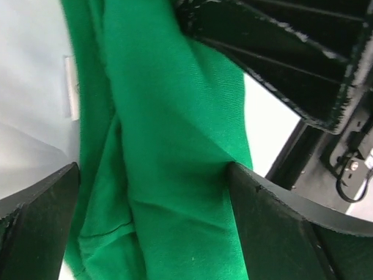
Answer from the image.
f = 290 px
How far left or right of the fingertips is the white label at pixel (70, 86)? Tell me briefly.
Approximately 40 mm left.
